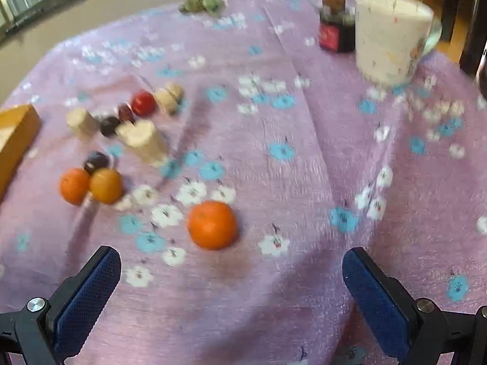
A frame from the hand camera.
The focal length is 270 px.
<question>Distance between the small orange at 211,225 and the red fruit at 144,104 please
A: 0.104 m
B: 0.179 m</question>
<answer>B</answer>
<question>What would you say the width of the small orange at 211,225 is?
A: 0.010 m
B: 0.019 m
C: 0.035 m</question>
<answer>C</answer>
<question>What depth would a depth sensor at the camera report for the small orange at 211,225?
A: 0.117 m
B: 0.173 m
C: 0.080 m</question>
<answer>B</answer>
